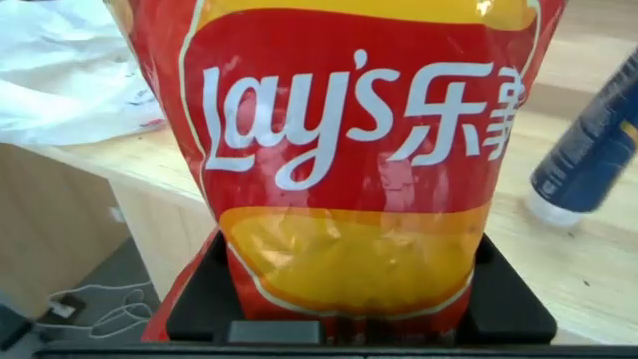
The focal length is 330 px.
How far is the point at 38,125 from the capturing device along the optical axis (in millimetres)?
283

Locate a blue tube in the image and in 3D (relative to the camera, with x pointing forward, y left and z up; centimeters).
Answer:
(589, 139), at (24.8, -20.6, 3.0)

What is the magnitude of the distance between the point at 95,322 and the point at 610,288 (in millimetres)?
1330

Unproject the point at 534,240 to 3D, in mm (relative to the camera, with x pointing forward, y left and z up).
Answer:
(298, -197, -56)

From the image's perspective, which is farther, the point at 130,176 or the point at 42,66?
the point at 42,66

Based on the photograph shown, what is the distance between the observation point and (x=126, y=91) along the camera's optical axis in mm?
329

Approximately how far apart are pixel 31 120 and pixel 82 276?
1186mm

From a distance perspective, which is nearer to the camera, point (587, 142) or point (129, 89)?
point (587, 142)

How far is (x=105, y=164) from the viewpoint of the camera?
1.071ft

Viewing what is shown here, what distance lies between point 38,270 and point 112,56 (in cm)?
97.7

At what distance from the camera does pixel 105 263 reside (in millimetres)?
1226

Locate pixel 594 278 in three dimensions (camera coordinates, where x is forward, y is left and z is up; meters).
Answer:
(0.276, -0.233, -0.084)

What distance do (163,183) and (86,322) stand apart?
3.577 ft

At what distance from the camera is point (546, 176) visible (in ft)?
0.936

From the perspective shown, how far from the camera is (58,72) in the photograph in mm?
456

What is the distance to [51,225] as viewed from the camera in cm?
107.2

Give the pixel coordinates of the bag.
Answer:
(348,149)

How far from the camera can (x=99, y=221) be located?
4.024 feet
